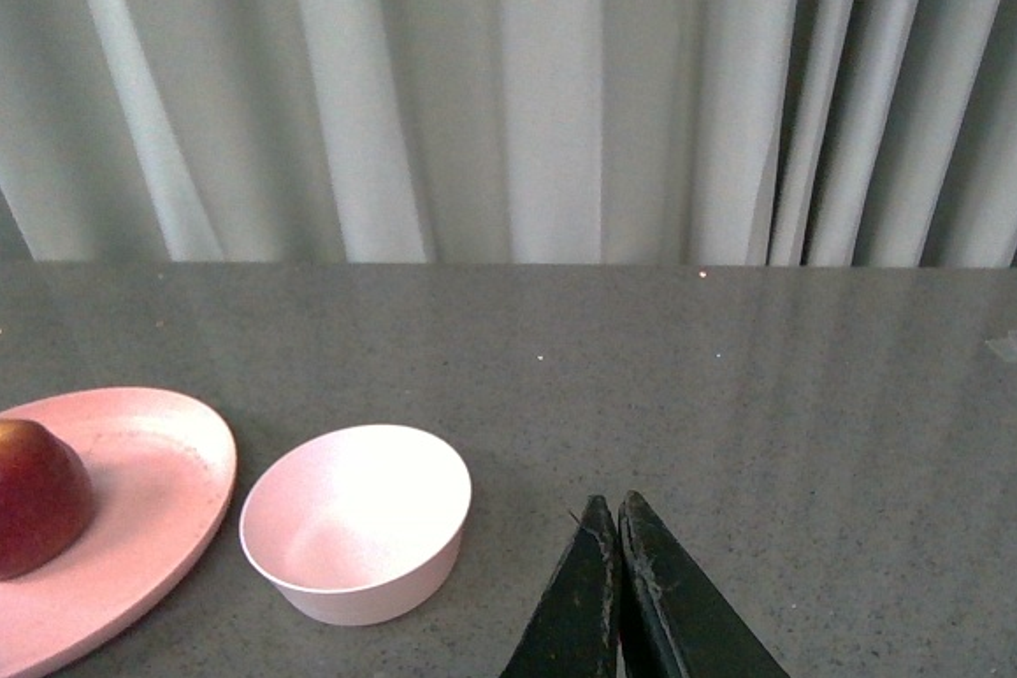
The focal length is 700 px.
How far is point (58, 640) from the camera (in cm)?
34.4
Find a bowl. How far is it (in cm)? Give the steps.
Location: (353, 522)
Endpoints: (285, 595), (442, 439)
Span in pixels = √((442 - 285)² + (595 - 439)²) = 221 px
True span ≈ 11.9 cm
Depth = focal length × true span / span in pixels = 700 × 11.9 / 221 = 37.7 cm
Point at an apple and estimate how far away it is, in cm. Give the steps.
Location: (44, 501)
Endpoints: (44, 427), (44, 562)
Span in pixels = 562 - 427 = 135 px
True span ≈ 7.4 cm
Depth = focal length × true span / span in pixels = 700 × 7.4 / 135 = 38.4 cm
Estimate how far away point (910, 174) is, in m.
0.632
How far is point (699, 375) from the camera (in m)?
0.550
